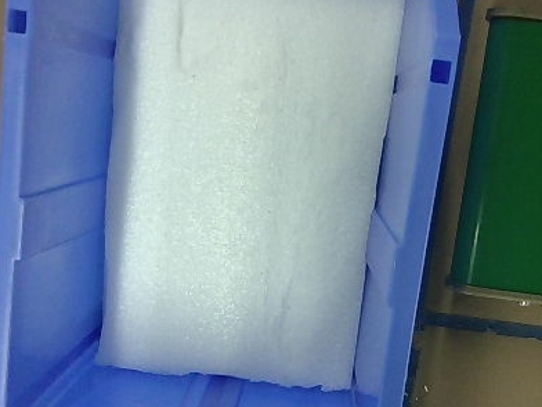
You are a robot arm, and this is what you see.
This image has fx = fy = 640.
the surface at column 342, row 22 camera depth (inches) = 15.4
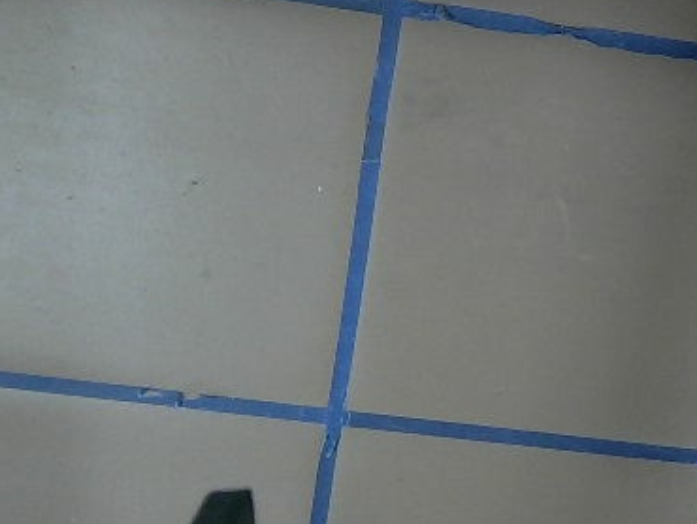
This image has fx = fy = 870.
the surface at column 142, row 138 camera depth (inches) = 19.0
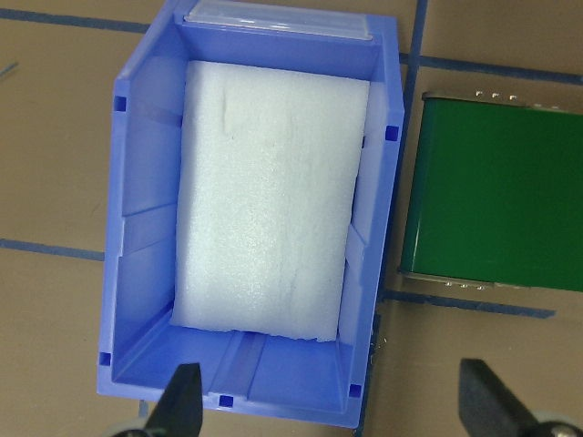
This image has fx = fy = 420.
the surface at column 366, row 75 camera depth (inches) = 15.5
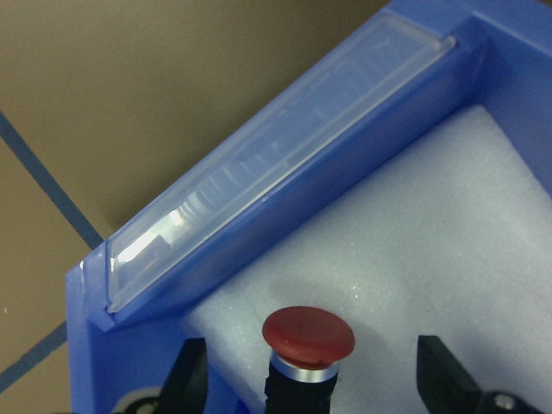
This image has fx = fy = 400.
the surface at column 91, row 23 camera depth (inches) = 8.2
